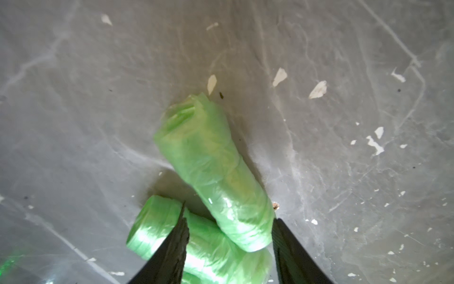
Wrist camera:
To point the jaws dead-on at the green roll at (x=193, y=137), how much should they move horizontally and vertically in the end effector's frame? Give it in centimeters.
1.7 cm left and 5.3 cm up should do it.
Give me the depth of the green roll at (x=193, y=137). Give it in centimeters.
I'd estimate 7.8 cm.
